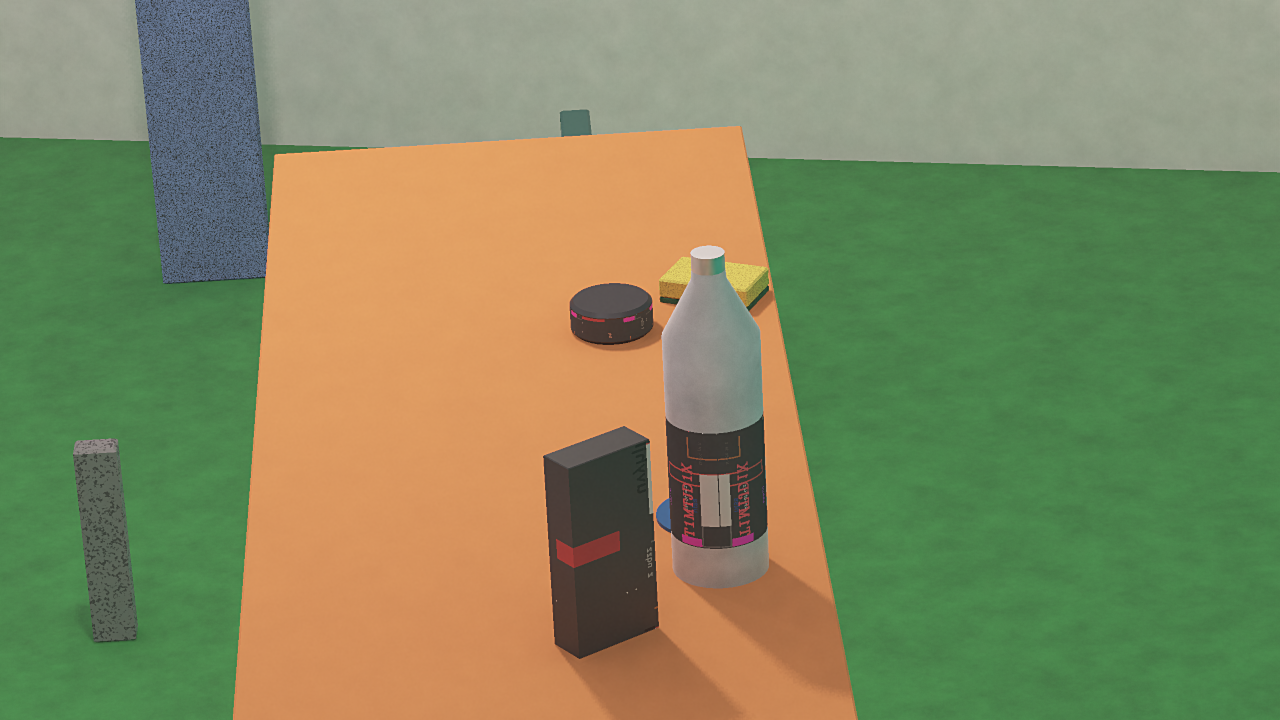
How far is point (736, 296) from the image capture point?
12.436ft

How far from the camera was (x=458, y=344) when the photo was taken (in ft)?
14.369

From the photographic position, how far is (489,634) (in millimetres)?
3807

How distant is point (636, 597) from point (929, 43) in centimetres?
349.1

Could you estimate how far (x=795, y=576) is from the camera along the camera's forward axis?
3.881m

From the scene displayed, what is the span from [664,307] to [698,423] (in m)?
0.649

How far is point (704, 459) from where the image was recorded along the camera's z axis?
381.5 centimetres

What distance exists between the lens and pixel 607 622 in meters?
3.764

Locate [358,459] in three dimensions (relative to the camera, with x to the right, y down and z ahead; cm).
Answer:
(-27.2, 9.6, 414.5)

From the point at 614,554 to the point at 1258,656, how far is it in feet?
6.807

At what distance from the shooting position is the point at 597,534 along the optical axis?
372.4cm

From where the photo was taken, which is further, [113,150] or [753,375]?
[113,150]

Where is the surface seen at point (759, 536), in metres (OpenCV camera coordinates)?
(0.108, 0.159, 3.866)

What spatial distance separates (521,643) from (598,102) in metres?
3.587

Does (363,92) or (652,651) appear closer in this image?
(652,651)

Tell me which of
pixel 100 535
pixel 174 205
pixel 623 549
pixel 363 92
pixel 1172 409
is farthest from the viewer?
pixel 363 92

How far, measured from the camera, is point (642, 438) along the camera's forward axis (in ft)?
12.229
